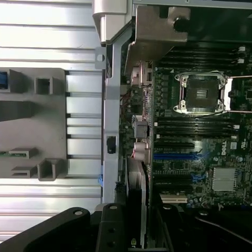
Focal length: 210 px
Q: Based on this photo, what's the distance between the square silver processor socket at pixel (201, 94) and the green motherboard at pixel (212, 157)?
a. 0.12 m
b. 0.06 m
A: a.
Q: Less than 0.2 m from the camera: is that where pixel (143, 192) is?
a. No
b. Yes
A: b.
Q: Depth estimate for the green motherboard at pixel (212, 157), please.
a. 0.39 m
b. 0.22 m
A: a.
